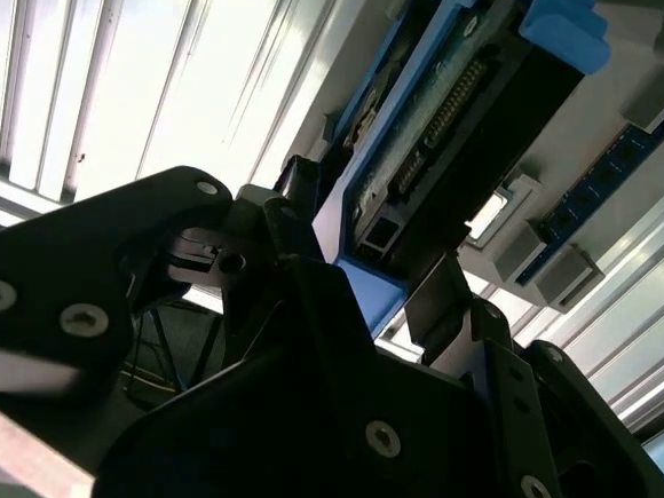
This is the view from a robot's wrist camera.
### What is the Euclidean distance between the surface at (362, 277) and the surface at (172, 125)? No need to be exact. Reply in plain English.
My estimate is 194 millimetres.

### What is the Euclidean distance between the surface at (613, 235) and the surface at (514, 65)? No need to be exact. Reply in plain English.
My estimate is 238 millimetres.

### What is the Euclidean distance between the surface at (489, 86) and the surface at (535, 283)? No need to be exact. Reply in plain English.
My estimate is 236 millimetres.

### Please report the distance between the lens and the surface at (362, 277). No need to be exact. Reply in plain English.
Somewhere near 118 millimetres.

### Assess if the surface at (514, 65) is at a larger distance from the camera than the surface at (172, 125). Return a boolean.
false

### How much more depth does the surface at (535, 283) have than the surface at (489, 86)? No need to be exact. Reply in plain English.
Close to 205 millimetres.

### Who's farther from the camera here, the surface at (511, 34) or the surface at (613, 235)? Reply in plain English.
The farther one is the surface at (613, 235).

